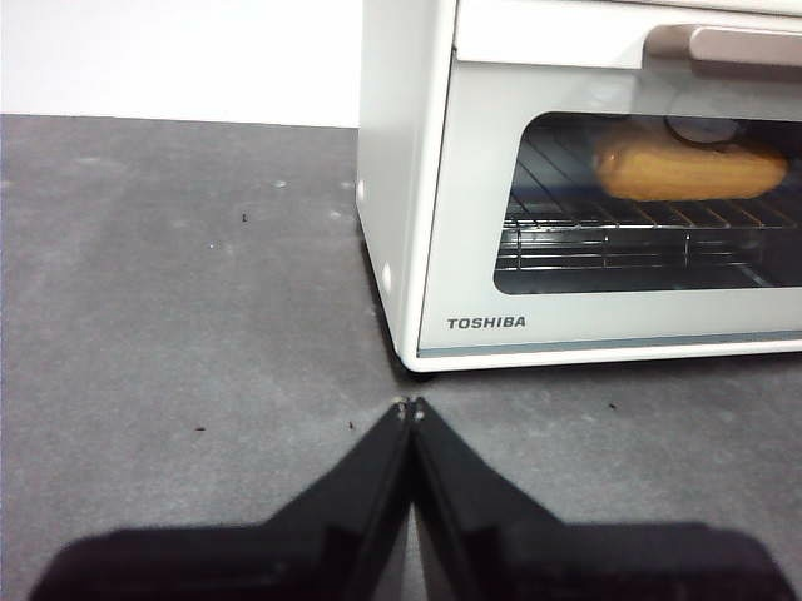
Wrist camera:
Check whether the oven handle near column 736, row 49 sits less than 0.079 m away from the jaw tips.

no

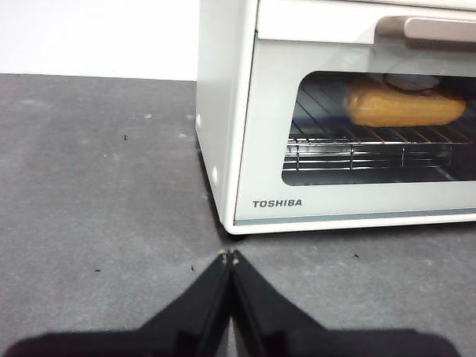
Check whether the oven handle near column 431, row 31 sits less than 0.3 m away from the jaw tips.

yes

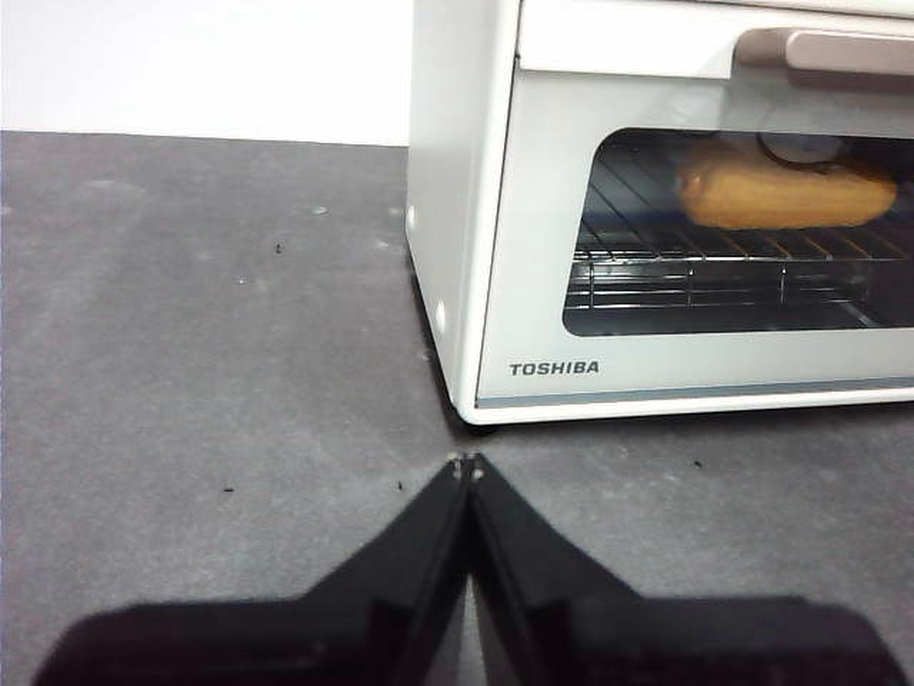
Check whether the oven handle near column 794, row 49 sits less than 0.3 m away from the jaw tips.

yes

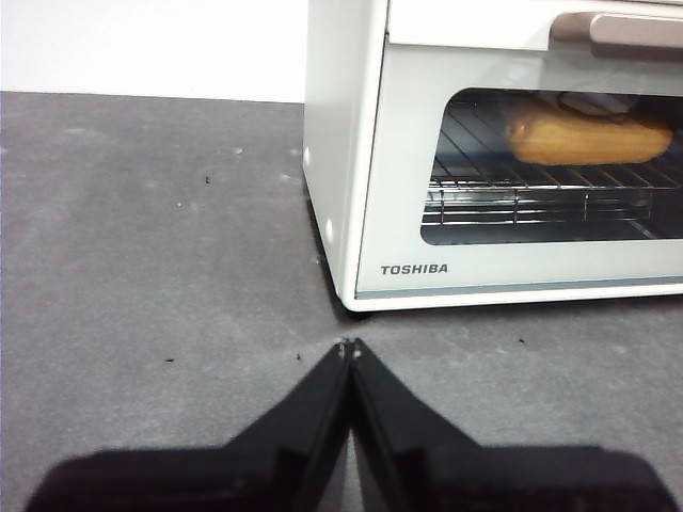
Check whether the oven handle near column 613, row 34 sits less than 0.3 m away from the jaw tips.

yes

